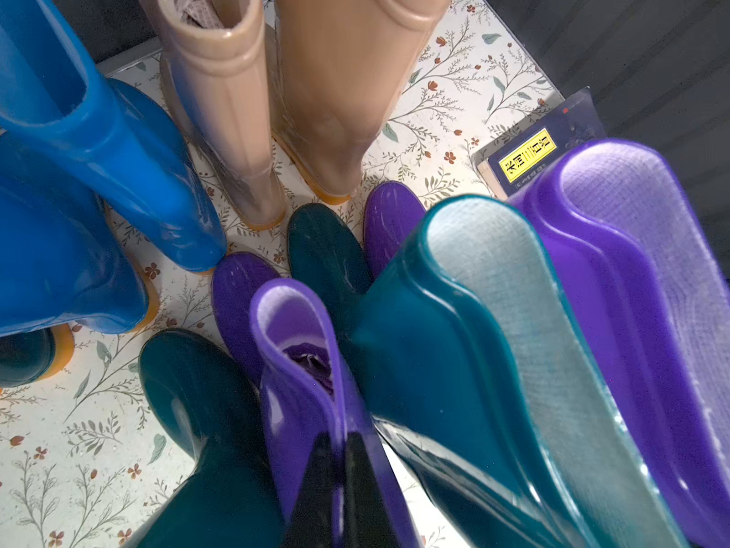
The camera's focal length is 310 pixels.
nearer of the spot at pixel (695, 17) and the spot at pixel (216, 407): the spot at pixel (216, 407)
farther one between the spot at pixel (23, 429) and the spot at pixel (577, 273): the spot at pixel (23, 429)
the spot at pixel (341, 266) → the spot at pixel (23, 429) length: 13.9 inches
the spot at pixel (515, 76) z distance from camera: 18.6 inches
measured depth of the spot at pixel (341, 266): 12.4 inches
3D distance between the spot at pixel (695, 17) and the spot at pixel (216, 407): 25.8 inches
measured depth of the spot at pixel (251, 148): 7.0 inches
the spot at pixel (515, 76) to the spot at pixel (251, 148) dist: 18.0 inches
